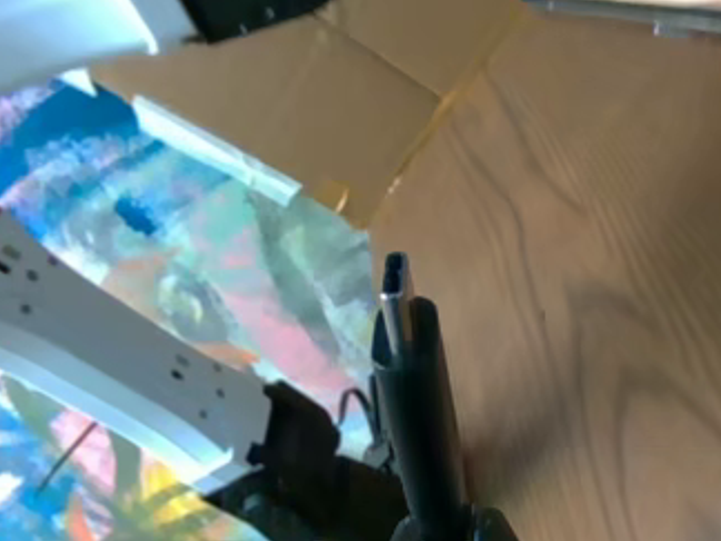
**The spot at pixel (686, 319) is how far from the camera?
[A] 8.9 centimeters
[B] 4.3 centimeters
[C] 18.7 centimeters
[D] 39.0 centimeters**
D

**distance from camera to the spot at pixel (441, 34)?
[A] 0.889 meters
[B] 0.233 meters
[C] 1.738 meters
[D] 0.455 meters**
A

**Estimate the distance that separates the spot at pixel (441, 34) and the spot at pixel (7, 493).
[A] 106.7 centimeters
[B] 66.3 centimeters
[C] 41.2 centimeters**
A

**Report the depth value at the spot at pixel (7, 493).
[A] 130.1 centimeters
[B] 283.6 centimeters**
A

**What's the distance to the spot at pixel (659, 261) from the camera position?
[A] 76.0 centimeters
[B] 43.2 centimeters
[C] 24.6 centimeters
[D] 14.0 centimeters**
B

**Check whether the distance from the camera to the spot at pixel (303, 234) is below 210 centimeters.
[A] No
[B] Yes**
B

